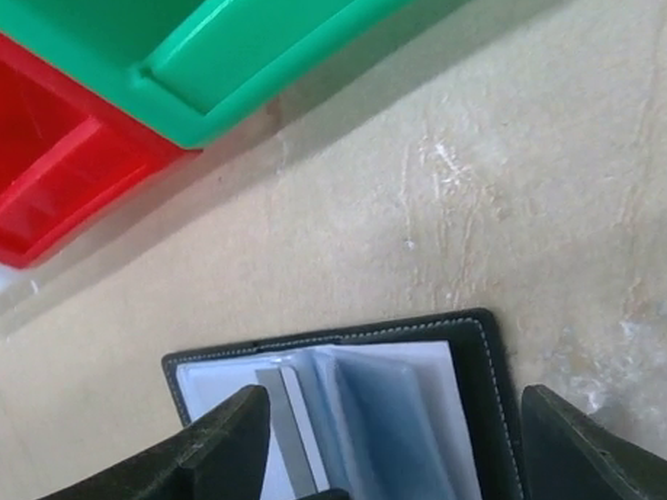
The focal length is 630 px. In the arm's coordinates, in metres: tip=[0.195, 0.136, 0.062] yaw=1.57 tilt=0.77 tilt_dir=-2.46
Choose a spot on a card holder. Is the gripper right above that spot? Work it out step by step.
Card holder: at (468, 330)
Where the gripper would land: (484, 339)
Error right in the picture ~ -0.005 m
Error up in the picture ~ 0.002 m
Picture right, in the arm's axes = (cos(yaw), sin(yaw)) = (cos(1.57), sin(1.57)) = (0.001, 1.000)
Picture up, in the arm's axes = (-sin(yaw), cos(yaw)) = (-1.000, 0.001)
Move = error right * picture right + error up * picture up = -0.005 * (0.001, 1.000) + 0.002 * (-1.000, 0.001) = (-0.002, -0.005) m
Goal = tip + move = (0.195, 0.136) + (-0.002, -0.005) = (0.193, 0.131) m
Distance to move = sqrt((-0.002)**2 + (-0.005)**2) = 0.005 m
Lined up (within 0.02 m)? 0.005 < 0.02, so yes
